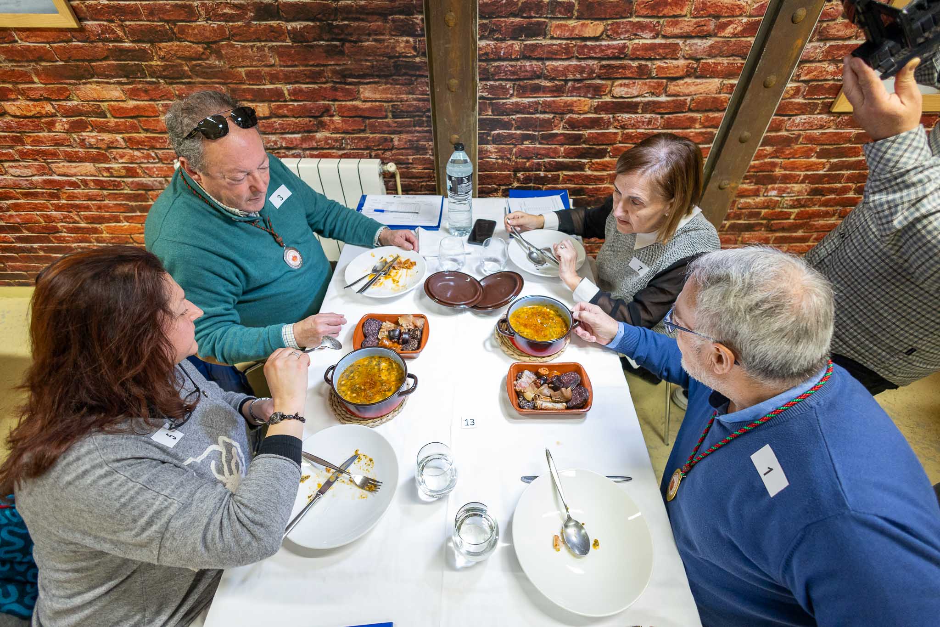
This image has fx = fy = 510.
The breadth of the white dinner plate at [601, 564] is about 25.7 centimeters.
The range from the camera to the metal spoon at [570, 522] is 85.3 centimeters.
Along its longest axis, the table knife at [610, 477] measures 20.9 centimeters.
The longest side of the metal spoon at [570, 522] is approximately 18.6 centimeters.
